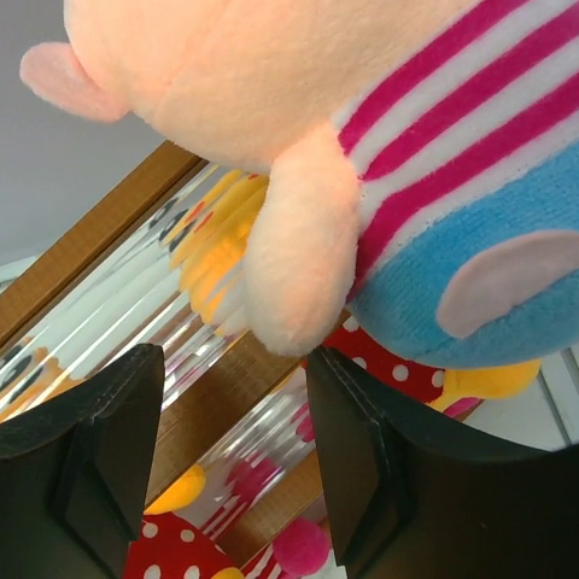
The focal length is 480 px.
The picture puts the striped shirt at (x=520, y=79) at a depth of 8.0 cm.
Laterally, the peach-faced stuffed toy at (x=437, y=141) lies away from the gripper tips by 4.0 cm right.
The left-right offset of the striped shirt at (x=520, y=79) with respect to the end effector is 5.2 cm right.
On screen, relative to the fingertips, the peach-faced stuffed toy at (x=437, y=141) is higher.
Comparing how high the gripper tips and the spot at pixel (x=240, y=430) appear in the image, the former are higher.
